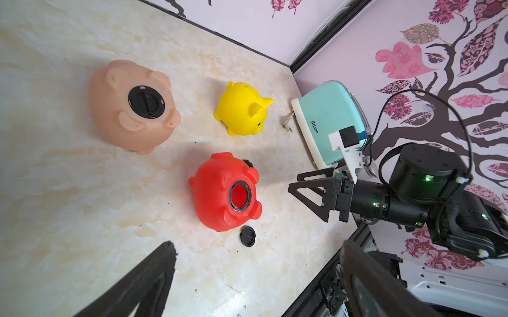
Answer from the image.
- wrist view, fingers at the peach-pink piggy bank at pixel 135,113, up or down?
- The gripper should go up.
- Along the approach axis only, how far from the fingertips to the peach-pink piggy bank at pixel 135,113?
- Around 160 mm to go.
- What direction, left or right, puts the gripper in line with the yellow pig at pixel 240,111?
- The answer is left.
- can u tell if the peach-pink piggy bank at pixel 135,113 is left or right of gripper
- Confirmed: left.
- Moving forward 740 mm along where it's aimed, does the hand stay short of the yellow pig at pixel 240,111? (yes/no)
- no
